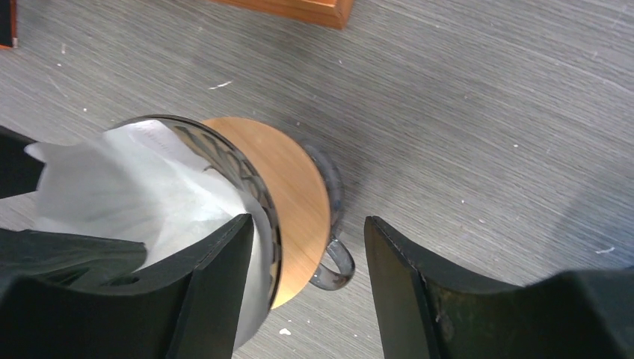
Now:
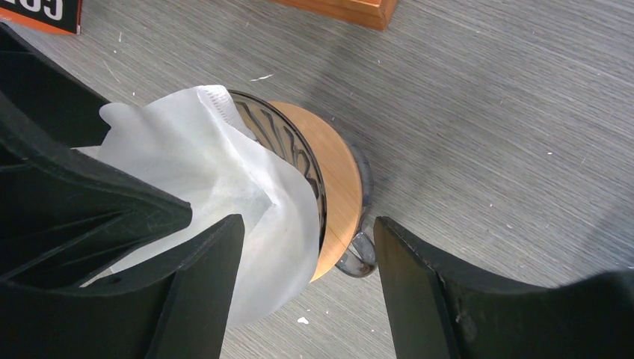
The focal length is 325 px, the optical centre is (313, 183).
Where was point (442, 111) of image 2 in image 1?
[407, 109]
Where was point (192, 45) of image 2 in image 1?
[143, 54]
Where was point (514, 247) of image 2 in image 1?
[488, 242]
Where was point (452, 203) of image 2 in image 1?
[424, 202]
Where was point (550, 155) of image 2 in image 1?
[516, 147]
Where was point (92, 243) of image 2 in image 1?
moved
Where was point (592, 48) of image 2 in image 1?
[549, 39]
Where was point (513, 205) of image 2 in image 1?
[484, 199]
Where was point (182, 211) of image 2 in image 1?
[131, 250]
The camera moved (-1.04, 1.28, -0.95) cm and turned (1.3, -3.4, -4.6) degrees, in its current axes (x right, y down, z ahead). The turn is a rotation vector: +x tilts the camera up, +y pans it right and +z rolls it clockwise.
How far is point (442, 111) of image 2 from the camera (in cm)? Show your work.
Same point in image 1: (407, 109)
Lens distortion: small
With the camera's turn undone = (407, 109) rotated by (-1.3, 3.4, 4.6) degrees = (433, 124)
Disparity in y = 124 - 111 = 13 px
Pixels from centre = 124 - 183 = -59 px
Depth = (focal length * move down - pixels from centre * move ahead) / disparity = (325 * 1.28 - (-59) * (-0.95)) / 13 = (416 - 56.05) / 13 = 359.95 / 13 = 27.7 cm
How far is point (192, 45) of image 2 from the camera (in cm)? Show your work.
Same point in image 1: (143, 54)
Lens distortion: small
With the camera's turn undone = (143, 54) rotated by (-1.3, 3.4, 4.6) degrees = (178, 54)
Disparity in x = 178 - 192 = -14 px
Pixels from centre = 178 - 313 = -135 px
Depth = (focal length * move right - pixels from centre * move ahead) / disparity = (325 * (-1.04) - (-135) * (-0.95)) / (-14) = (-338 - 128.25) / (-14) = -466.25 / (-14) = 33.3 cm
